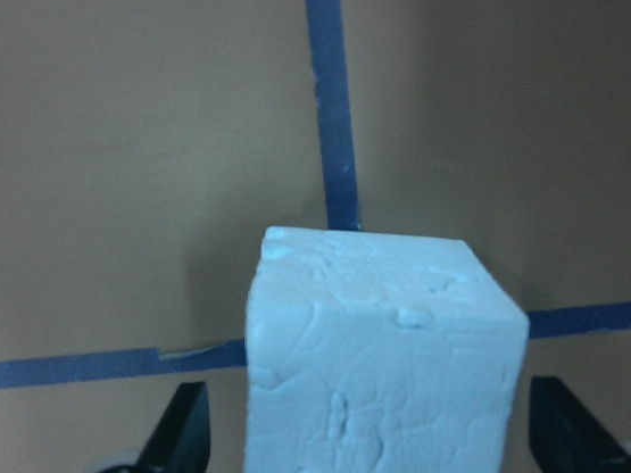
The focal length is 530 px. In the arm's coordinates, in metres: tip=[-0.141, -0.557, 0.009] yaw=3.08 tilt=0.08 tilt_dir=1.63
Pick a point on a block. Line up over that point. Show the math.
Block: at (385, 342)
Going straight down, the gripper lands at: (361, 365)
Error right in the image ~ 0.001 m
Error up in the image ~ 0.037 m
Image right, in the arm's axes = (cos(yaw), sin(yaw)) = (cos(3.08), sin(3.08)) = (-0.998, 0.062)
Image up, in the arm's axes = (-sin(yaw), cos(yaw)) = (-0.062, -0.998)
Move = error right * image right + error up * image up = 0.001 * (-0.998, 0.062) + 0.037 * (-0.062, -0.998) = (-0.003, -0.037) m
Goal = tip + move = (-0.141, -0.557) + (-0.003, -0.037) = (-0.144, -0.594) m
Length of the move = sqrt((-0.003)**2 + (-0.037)**2) = 0.037 m
Lined up already (within 0.02 m)? 0.037 >= 0.02, so no
